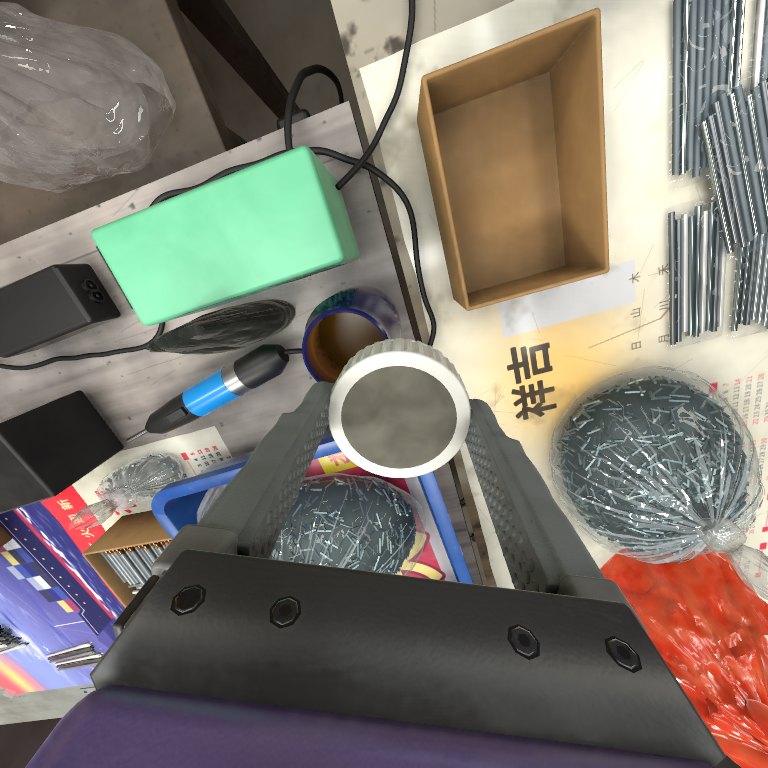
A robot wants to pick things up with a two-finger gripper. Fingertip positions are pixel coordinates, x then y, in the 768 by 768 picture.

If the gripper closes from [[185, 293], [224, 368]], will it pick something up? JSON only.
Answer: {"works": true}

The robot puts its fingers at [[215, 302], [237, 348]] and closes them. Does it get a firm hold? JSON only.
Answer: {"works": true}

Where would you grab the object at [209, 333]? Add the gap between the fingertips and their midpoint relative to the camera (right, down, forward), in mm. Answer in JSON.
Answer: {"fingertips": [[187, 305], [218, 359]], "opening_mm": 39, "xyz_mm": [-122, -34, 218]}

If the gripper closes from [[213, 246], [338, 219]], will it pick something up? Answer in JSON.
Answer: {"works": false, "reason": "too_narrow"}

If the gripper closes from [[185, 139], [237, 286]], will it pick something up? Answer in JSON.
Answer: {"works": false, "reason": "finger_hits_object"}

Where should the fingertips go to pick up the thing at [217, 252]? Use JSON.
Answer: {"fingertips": [[231, 168], [288, 300]]}

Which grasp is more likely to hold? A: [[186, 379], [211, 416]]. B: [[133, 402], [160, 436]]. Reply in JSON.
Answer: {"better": "A", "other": "slips"}

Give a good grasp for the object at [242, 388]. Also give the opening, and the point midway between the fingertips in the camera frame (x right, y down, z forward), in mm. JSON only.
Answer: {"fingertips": [[192, 364], [232, 416]], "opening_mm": 62, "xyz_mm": [-168, 7, 317]}

